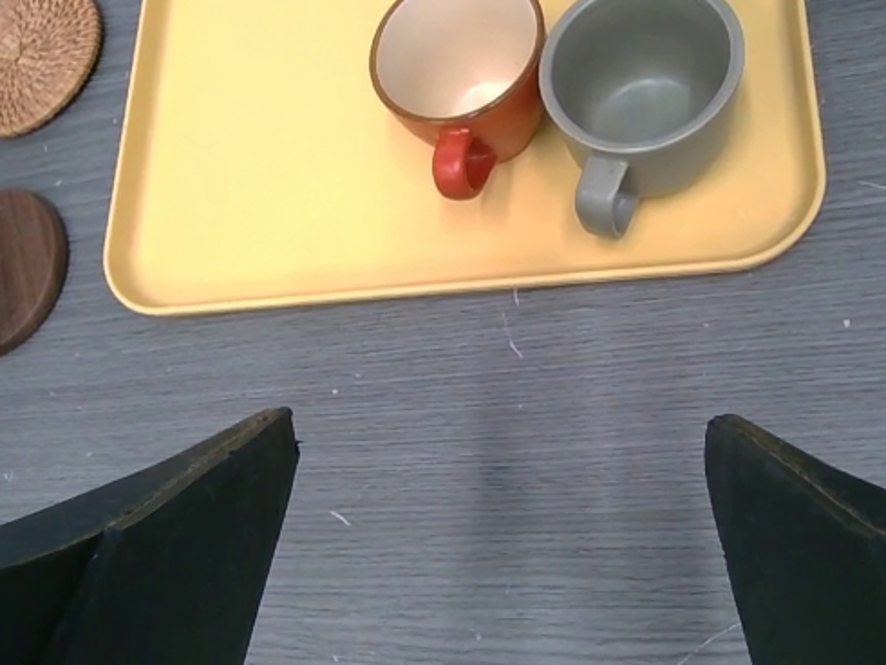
**Question:** Robot, is the brown coaster at x=4, y=243 under 140 mm from your finger tips?
**Answer:** No

**Question:** what's the forward distance to the orange cup at x=454, y=55 from the fingertips along the gripper's axis
Report lengths in millimeters.
**Answer:** About 185 mm

**Question:** Tell me whether the jaws would still fall short of the grey cup at x=644, y=58 once pushed 400 mm along their axis.
**Answer:** No

